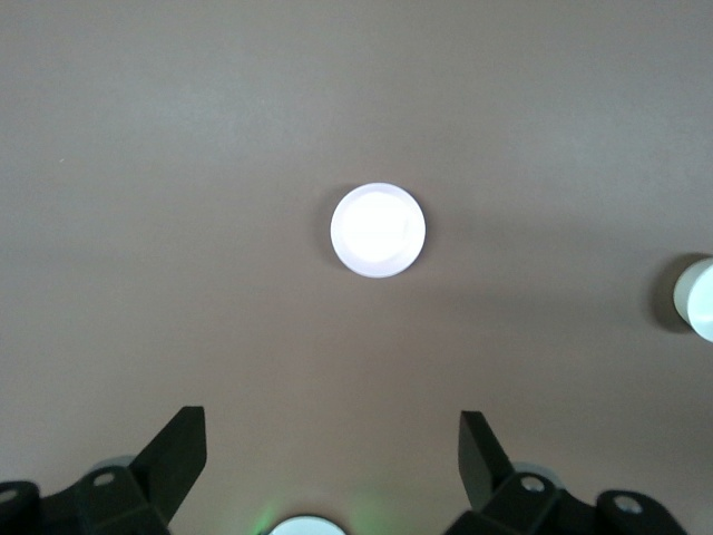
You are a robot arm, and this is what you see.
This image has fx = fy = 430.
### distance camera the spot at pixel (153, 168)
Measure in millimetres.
Approximately 578 mm.

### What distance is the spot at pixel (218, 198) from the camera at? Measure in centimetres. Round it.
I'd estimate 59 cm.

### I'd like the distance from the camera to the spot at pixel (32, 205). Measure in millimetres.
Approximately 593 mm.

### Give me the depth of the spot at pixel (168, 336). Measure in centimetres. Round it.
Estimated at 63 cm.

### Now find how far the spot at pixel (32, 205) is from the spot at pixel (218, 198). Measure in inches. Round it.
It's about 10 in.

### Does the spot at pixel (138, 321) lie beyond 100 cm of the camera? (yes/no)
No

